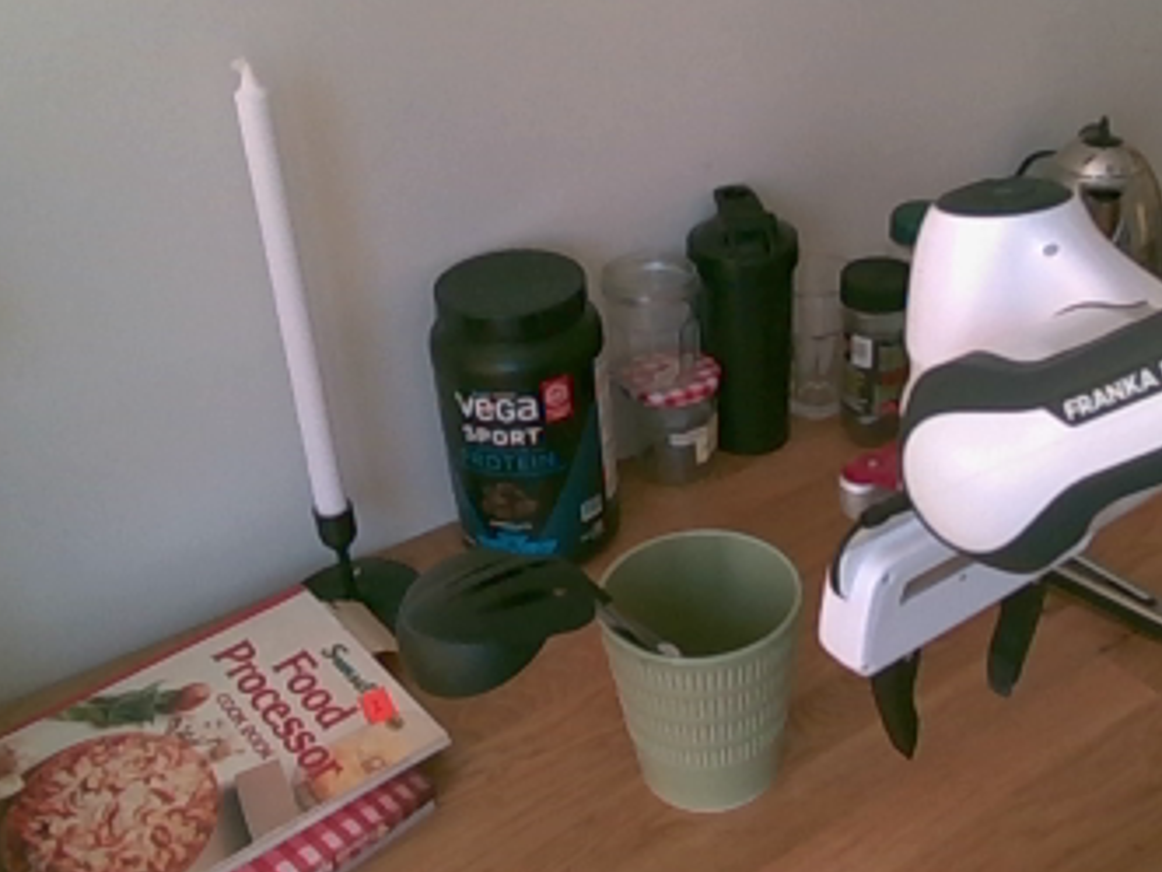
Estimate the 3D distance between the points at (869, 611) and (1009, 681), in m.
0.18
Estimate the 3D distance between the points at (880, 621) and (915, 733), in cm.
11.8
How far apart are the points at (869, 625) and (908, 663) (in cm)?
6.5
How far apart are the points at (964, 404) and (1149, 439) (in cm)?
8.4
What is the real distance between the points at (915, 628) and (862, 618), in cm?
4.6
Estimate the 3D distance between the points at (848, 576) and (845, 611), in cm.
2.2
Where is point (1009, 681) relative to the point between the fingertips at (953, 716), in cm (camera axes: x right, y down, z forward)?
3.7, -2.0, 0.9
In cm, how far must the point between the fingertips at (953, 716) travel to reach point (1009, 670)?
4.6
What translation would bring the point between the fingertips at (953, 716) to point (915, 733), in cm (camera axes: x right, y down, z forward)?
-2.9, 0.1, -4.1
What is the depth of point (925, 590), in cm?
75.4
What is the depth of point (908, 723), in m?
0.81
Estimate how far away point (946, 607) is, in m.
0.77
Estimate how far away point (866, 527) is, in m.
0.72
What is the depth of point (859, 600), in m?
0.73
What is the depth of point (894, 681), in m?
0.80
